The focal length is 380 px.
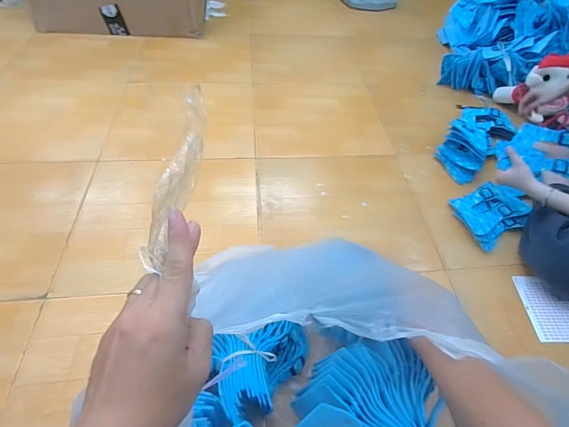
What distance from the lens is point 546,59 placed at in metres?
1.172

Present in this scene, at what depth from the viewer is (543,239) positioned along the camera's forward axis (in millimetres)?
730

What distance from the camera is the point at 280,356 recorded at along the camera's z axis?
0.637 meters

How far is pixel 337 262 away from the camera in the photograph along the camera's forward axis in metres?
0.553

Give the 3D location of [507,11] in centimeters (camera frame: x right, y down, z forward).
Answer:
(83.2, -75.3, 135.1)

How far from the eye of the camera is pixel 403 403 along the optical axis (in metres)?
0.514

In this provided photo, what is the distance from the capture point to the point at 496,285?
79.0 centimetres

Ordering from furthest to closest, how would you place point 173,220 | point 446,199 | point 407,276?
point 446,199, point 407,276, point 173,220

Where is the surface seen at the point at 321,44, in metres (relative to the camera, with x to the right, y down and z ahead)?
(0.151, -0.681, 1.533)

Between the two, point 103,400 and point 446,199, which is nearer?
point 103,400

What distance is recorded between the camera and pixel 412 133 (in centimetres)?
114.9

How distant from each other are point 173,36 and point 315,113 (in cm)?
71.4

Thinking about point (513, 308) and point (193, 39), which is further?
point (193, 39)

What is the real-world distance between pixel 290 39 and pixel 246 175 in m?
0.830

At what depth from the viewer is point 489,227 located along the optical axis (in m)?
0.861

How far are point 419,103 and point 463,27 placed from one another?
20.25 inches

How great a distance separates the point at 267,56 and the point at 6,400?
1269 millimetres

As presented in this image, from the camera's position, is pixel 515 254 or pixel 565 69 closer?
pixel 515 254

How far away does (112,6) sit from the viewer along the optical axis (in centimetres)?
145.1

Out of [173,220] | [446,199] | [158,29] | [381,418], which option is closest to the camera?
[173,220]

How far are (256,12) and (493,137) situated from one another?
1.224 m

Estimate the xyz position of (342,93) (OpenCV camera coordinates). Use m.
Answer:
(0.202, -0.414, 1.304)

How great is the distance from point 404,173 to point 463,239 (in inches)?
10.15
